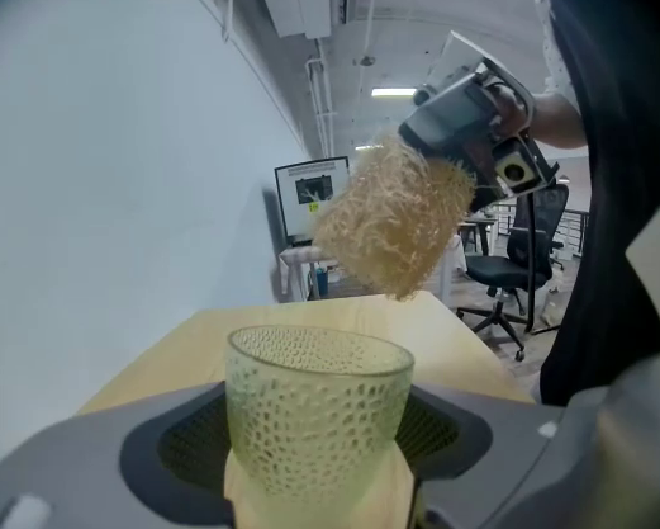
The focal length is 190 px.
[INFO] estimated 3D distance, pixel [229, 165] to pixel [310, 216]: 20 inches
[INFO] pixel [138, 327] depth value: 11 inches
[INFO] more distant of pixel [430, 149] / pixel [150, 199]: pixel [150, 199]
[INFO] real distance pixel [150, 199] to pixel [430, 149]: 22 inches
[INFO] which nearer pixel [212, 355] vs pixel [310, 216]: pixel [212, 355]
